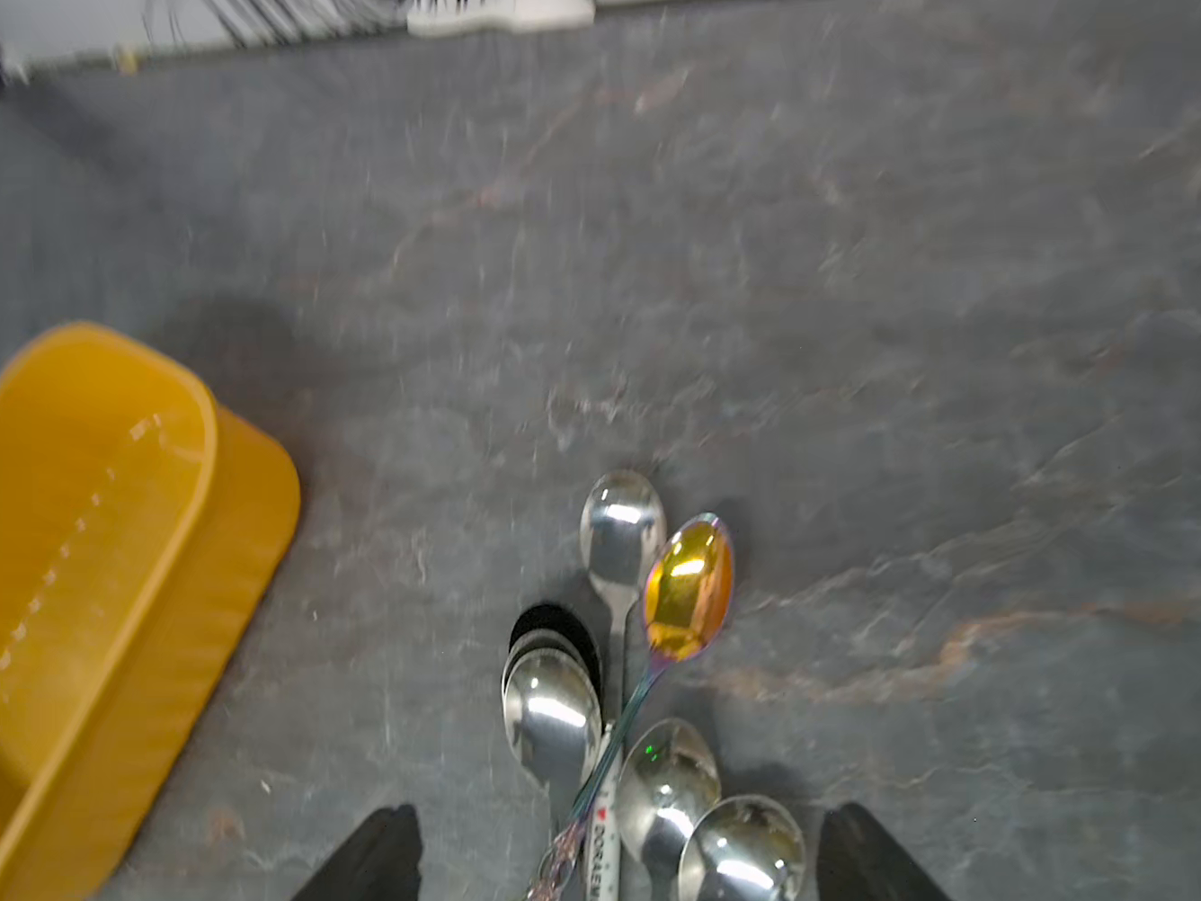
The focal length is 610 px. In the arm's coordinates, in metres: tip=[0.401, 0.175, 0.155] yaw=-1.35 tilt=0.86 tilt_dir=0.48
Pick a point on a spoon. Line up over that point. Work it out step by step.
Spoon: at (740, 870)
Where the gripper would land: (730, 780)
Offset right in the image ≈ 0.004 m
Offset up in the image ≈ -0.025 m
Image right, in the arm's axes = (cos(yaw), sin(yaw)) = (cos(-1.35), sin(-1.35)) = (0.219, -0.976)
Image up, in the arm's axes = (-sin(yaw), cos(yaw)) = (0.976, 0.219)
Move = offset right × image right + offset up × image up = 0.004 × (0.219, -0.976) + (-0.025) × (0.976, 0.219) = (-0.024, -0.009) m
Target = tip + move = (0.401, 0.175) + (-0.024, -0.009) = (0.377, 0.166) m
Distance to move = √((-0.024)² + (-0.009)²) = 0.026 m
Already lined up (within 0.02 m)? 0.026 ≥ 0.02, so no
